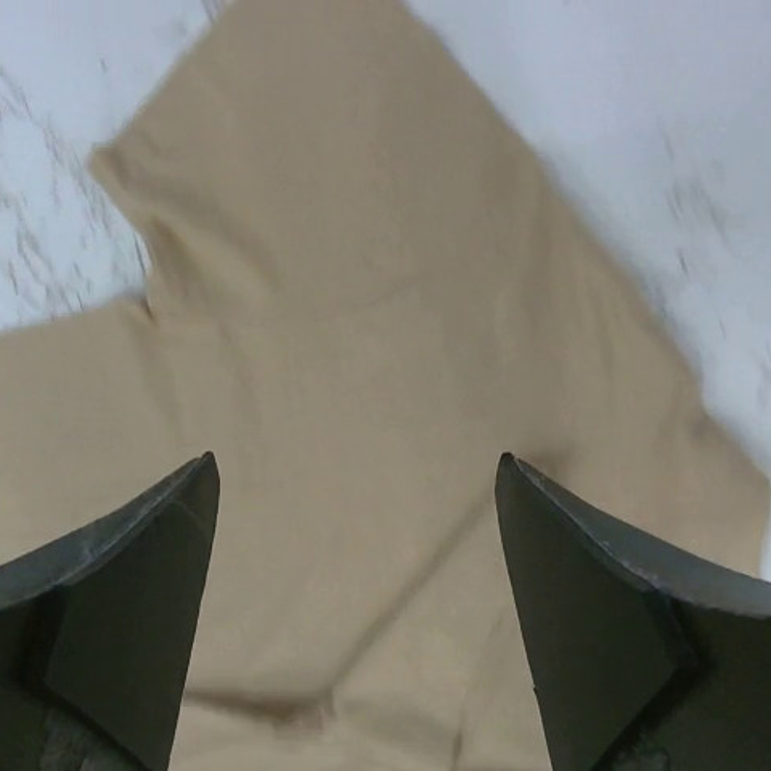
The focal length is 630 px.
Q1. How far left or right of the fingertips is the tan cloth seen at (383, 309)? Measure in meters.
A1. 0.013 meters to the right.

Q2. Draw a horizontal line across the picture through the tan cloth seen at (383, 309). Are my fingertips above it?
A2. No.

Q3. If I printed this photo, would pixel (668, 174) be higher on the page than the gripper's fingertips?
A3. Yes.

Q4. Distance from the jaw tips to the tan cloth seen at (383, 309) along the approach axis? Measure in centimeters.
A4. ~15.0 centimeters.

